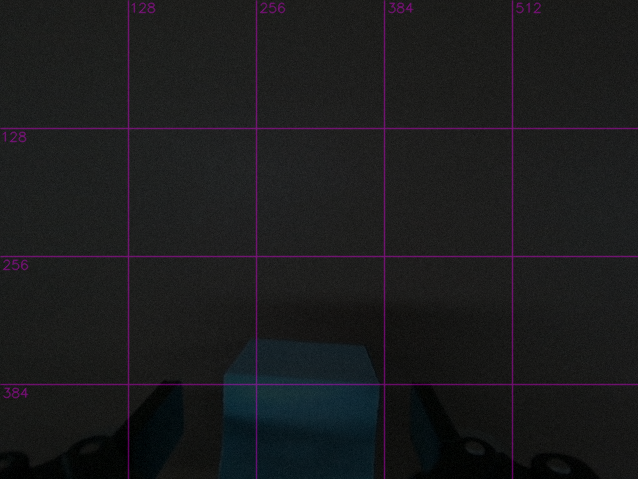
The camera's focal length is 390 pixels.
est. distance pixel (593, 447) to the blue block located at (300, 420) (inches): 7
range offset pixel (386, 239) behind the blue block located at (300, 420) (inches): 2
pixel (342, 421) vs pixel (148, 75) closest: pixel (342, 421)
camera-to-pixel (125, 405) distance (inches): 8
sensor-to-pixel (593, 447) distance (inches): 8
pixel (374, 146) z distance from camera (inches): 8
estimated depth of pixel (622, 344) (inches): 8
